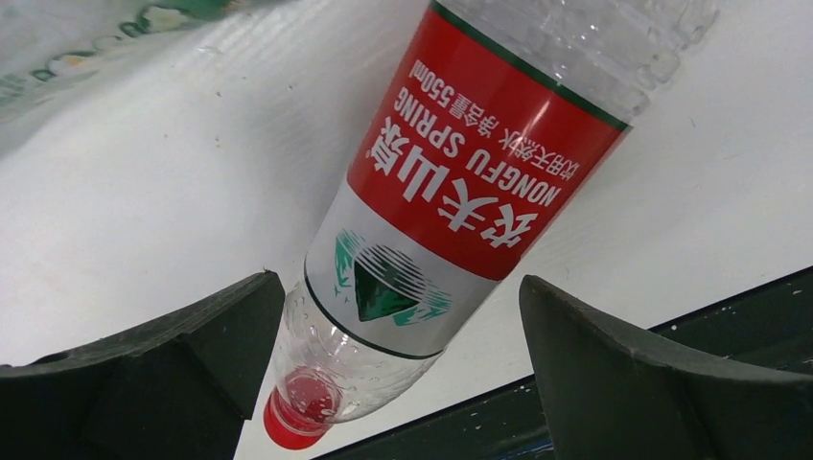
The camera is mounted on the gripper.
### Lateral offset, tool tip to the bottle near [529, 76]?
1: 29 millimetres to the right
2: 29 millimetres to the left
1

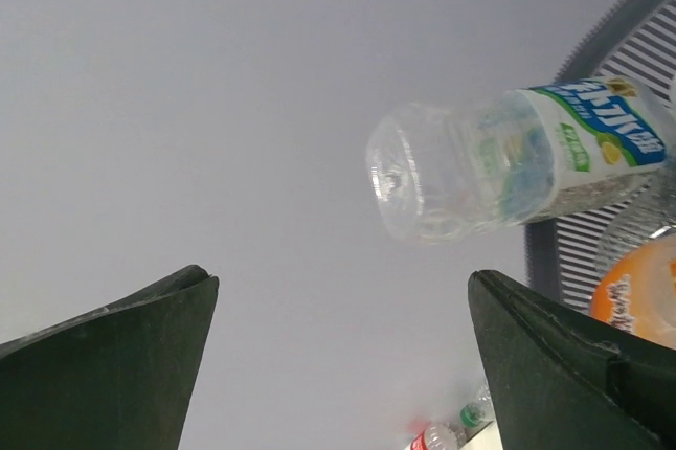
### Lateral offset, tool tip to the bottle near [532, 156]?
1: 87 millimetres to the right
2: 87 millimetres to the left
1

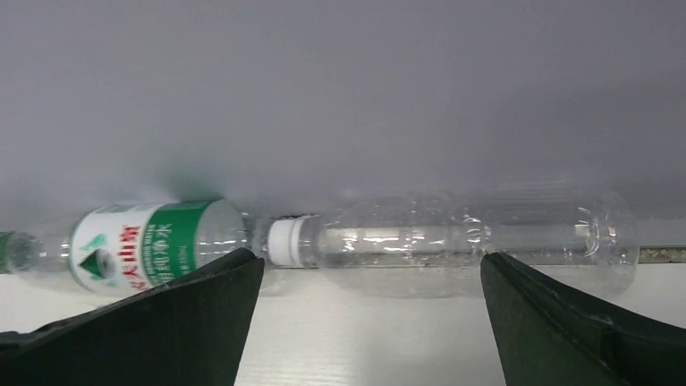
### Lateral offset, tool tip to the green-and-white label near [132, 241]?
1: 151 millimetres to the right
2: 151 millimetres to the left
2

